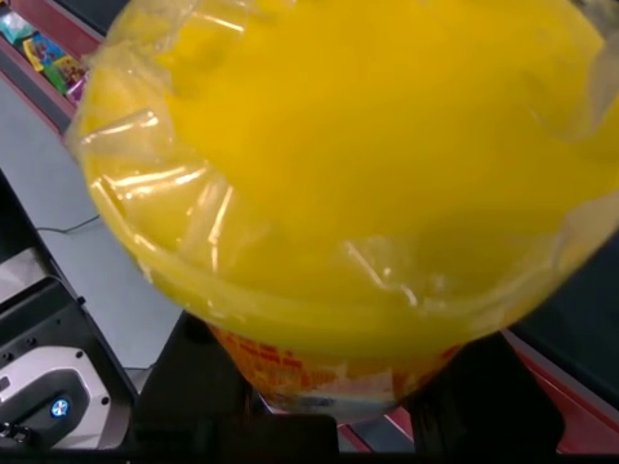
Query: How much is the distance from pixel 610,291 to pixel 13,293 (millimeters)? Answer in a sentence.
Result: The distance separating pixel 610,291 and pixel 13,293 is roughly 529 millimeters.
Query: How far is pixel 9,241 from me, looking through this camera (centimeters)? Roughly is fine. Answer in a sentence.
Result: Pixel 9,241 lies at roughly 48 centimeters from the camera.
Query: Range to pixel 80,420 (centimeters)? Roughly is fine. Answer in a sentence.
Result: Relative to the camera, pixel 80,420 sits at a depth of 39 centimeters.
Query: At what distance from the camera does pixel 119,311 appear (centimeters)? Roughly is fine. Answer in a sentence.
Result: The range from the camera to pixel 119,311 is 127 centimeters.
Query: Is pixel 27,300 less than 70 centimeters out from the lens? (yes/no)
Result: yes
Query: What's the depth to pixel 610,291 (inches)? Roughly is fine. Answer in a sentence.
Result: Along the camera's viewing axis, pixel 610,291 is 9 inches out.
